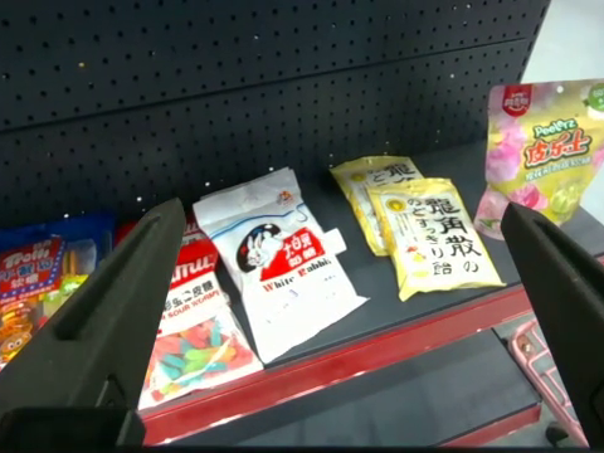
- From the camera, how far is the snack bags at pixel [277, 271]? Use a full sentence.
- In camera coordinates, the snack bags at pixel [277, 271] has a depth of 0.472 m.
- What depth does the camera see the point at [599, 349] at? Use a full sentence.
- The point at [599, 349] appears at a camera distance of 0.084 m.
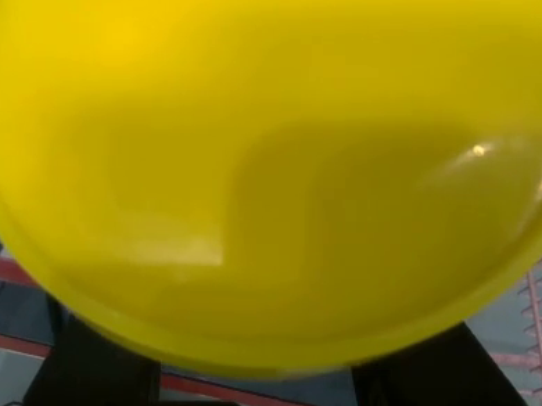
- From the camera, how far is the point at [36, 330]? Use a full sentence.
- In camera coordinates, the point at [36, 330] has a depth of 0.948 m.
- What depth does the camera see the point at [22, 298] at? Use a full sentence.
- The point at [22, 298] appears at a camera distance of 0.974 m.
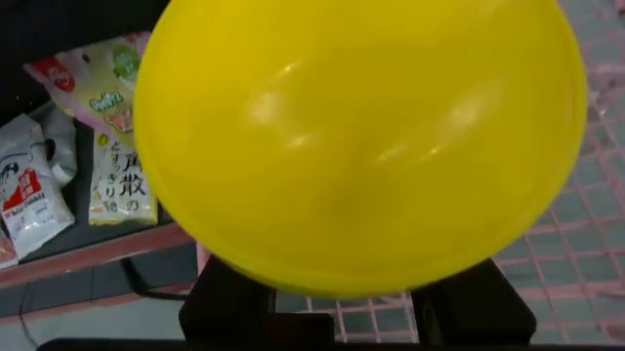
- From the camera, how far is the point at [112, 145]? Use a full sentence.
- In camera coordinates, the point at [112, 145] has a depth of 0.495 m.
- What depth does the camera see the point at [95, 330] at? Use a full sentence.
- The point at [95, 330] appears at a camera distance of 1.055 m.
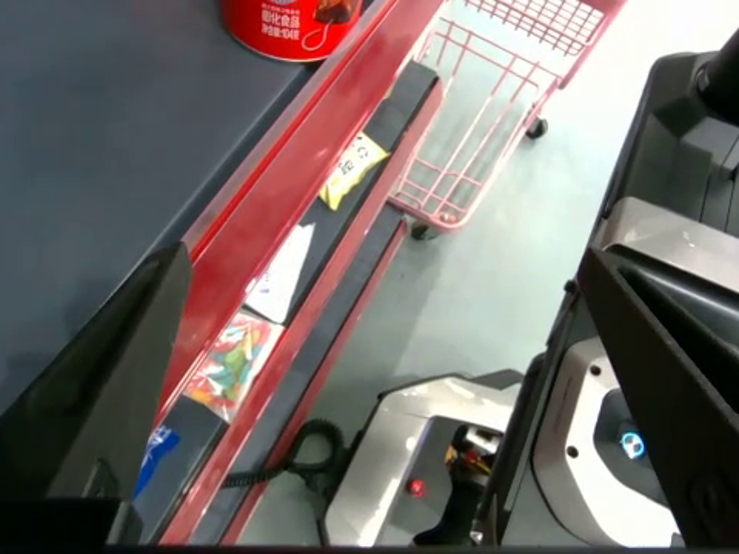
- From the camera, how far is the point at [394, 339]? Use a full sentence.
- In camera coordinates, the point at [394, 339] has a depth of 1.174 m.
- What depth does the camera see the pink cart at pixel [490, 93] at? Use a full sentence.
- The pink cart at pixel [490, 93] appears at a camera distance of 1.519 m.
